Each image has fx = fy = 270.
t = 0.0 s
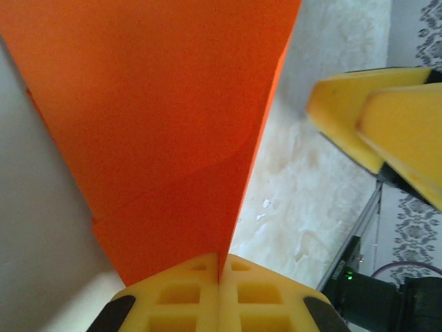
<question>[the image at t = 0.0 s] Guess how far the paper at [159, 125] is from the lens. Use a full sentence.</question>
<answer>The depth of the paper at [159, 125] is 9.2 cm.</answer>
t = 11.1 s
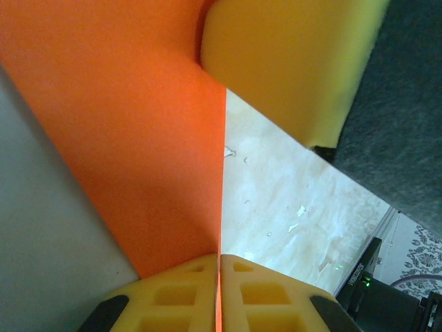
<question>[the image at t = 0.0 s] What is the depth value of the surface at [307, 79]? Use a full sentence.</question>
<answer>The surface at [307, 79] sits 21.0 cm from the camera.</answer>
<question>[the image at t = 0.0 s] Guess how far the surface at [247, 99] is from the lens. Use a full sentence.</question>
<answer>The camera is separated from the surface at [247, 99] by 9.4 cm.</answer>
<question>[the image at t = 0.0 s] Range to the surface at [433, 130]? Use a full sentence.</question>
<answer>The camera depth at the surface at [433, 130] is 8.0 cm.</answer>
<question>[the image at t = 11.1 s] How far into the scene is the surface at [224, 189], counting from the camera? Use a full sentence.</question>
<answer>Along the camera's viewing axis, the surface at [224, 189] is 9.1 cm out.</answer>
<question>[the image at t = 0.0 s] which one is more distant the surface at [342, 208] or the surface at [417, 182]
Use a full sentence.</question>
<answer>Between the surface at [342, 208] and the surface at [417, 182], the more distant from the lens is the surface at [342, 208].</answer>
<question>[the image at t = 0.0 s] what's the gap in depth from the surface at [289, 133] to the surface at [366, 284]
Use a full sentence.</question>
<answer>Measured from the camera, the surface at [366, 284] sits behind the surface at [289, 133] by 13.2 cm.</answer>
